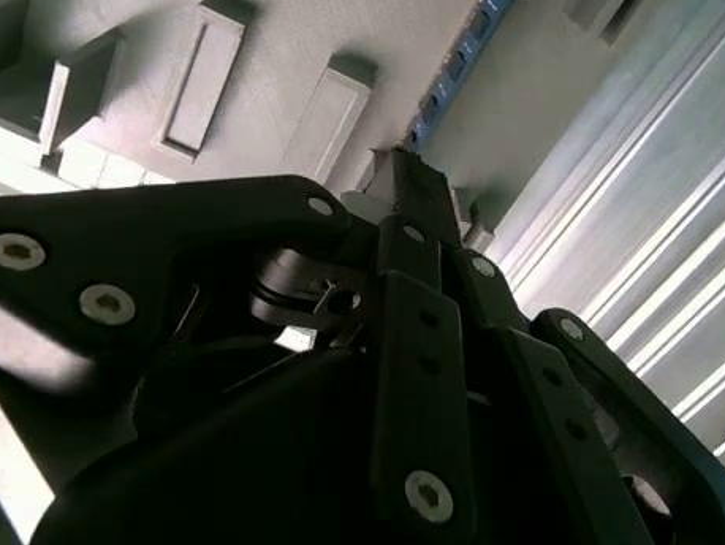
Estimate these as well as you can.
[request] How far into the scene is the spot at pixel (385,355), counting from the camera (millimetres)?
[reply] 85
[request] Estimate the camera's range to the spot at pixel (117,464). In millimetres, please.
[reply] 64
[request] Who's farther from the camera here, the spot at pixel (18,57) or the spot at pixel (546,401)?
[reply] spot at pixel (18,57)
[request] In this picture, how far from the camera is the spot at pixel (247,238) (millimetres)?
[reply] 102
